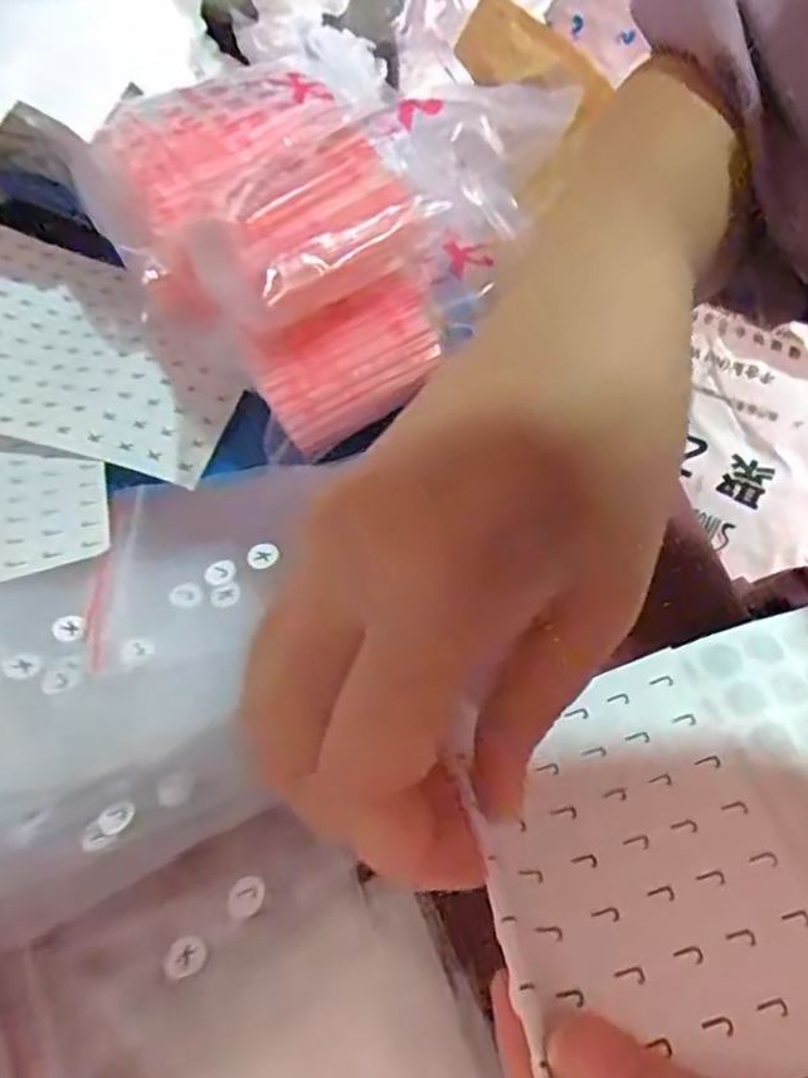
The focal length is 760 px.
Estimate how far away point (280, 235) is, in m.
0.28
